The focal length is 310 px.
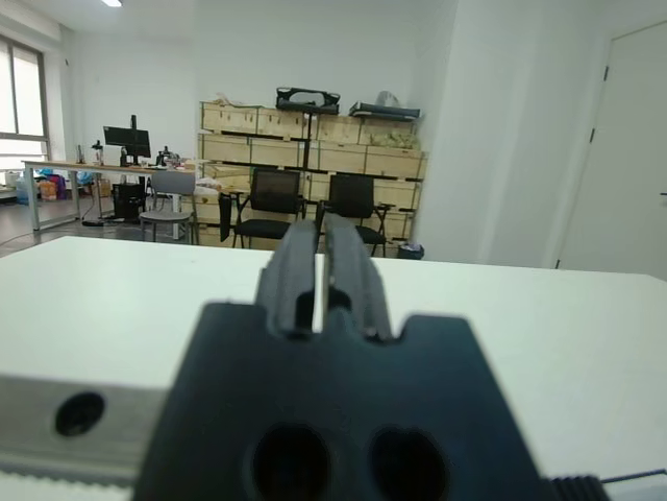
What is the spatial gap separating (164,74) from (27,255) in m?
4.65

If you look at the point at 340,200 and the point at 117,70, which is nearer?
the point at 340,200

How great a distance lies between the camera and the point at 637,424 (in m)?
0.26

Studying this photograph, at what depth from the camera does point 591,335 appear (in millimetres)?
423

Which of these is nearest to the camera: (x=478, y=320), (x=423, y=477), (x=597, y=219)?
(x=423, y=477)

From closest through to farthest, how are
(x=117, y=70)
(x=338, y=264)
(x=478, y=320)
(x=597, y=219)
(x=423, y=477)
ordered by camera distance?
(x=423, y=477)
(x=338, y=264)
(x=478, y=320)
(x=597, y=219)
(x=117, y=70)

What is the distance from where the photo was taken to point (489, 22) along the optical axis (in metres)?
2.15

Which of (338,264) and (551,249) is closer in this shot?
(338,264)

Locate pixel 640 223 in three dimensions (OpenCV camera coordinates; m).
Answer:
(1.886, -0.167, 1.742)

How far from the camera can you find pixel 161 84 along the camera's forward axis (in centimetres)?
419.9

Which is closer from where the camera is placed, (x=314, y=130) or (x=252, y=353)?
(x=252, y=353)

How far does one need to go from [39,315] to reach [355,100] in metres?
3.09

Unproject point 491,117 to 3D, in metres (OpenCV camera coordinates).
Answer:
(1.319, -1.028, 2.331)

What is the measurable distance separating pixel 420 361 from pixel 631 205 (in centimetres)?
259.3

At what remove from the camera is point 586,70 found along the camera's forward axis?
213.8cm

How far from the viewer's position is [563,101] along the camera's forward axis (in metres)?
2.21

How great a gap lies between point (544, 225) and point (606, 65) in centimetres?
117.1

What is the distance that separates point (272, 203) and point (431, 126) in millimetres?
1455

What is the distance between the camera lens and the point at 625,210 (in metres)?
1.85

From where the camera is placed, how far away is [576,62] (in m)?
2.14

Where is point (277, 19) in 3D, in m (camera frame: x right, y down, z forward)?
(-0.368, -2.127, 2.788)

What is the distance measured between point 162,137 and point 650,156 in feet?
16.52

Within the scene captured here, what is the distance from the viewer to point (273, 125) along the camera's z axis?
2800 mm
